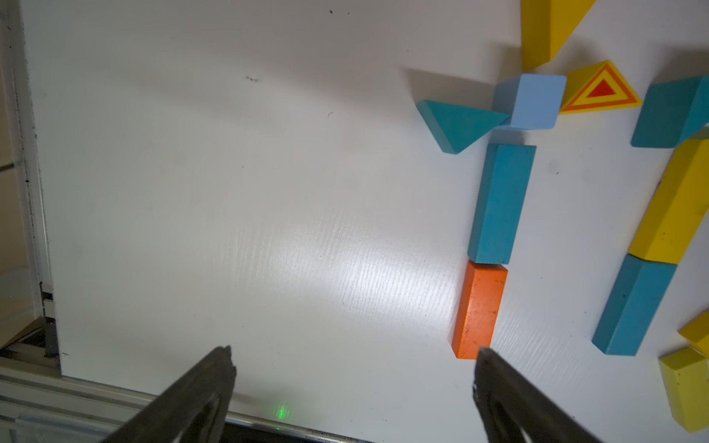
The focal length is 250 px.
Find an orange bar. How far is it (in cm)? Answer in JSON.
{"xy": [486, 277], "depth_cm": 21.1}
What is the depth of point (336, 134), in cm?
19.4
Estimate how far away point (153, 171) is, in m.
0.205
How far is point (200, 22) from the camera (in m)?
0.175
